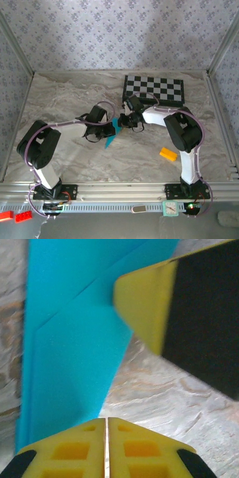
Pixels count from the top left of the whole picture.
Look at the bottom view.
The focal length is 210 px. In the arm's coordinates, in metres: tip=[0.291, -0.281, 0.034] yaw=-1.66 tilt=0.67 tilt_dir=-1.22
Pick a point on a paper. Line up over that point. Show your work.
Paper: at (73, 329)
Spot straight below the gripper: (84, 412)
Gap right in the picture ~ -0.005 m
Gap up in the picture ~ 0.043 m
Picture right, in the arm's axes = (cos(yaw), sin(yaw)) = (cos(-1.66), sin(-1.66)) = (-0.089, -0.996)
Picture up, in the arm's axes = (-sin(yaw), cos(yaw)) = (0.996, -0.089)
Move = gap right * picture right + gap up * picture up = -0.005 * (-0.089, -0.996) + 0.043 * (0.996, -0.089) = (0.043, 0.001) m
Goal = tip + move = (0.291, -0.281) + (0.043, 0.001) = (0.334, -0.280) m
Length of the move = sqrt(0.043**2 + 0.001**2) = 0.043 m
Lined up already (within 0.02 m)? 0.043 >= 0.02, so no
